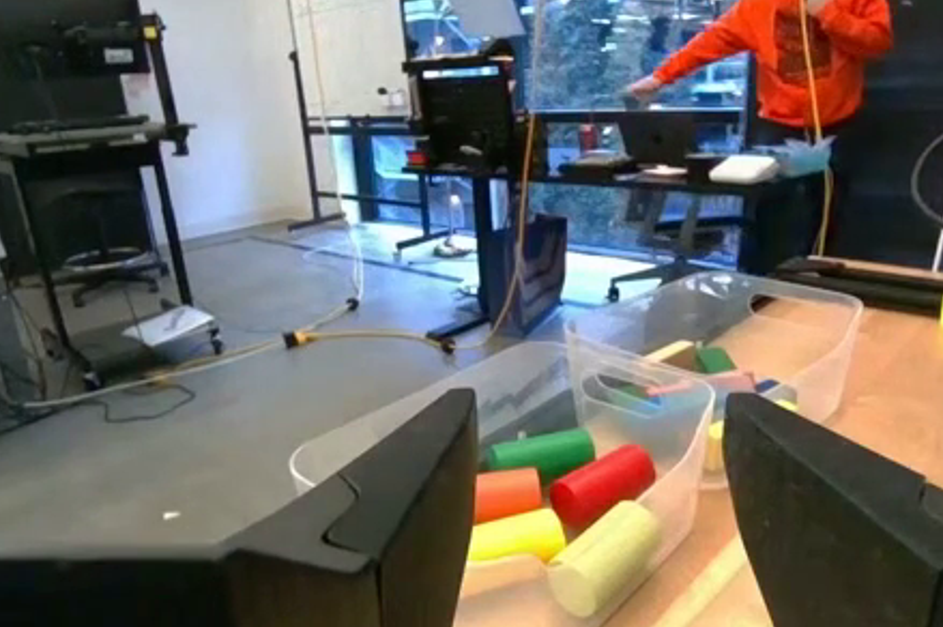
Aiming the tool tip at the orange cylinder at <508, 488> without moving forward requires 0.018 m to the left and 0.167 m down.
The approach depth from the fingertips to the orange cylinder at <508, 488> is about 0.225 m.
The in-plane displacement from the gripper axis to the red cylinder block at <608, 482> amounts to 0.037 m to the right and 0.168 m down.
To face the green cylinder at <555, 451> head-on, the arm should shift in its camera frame down.
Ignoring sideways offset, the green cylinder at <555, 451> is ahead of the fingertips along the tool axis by 0.260 m.
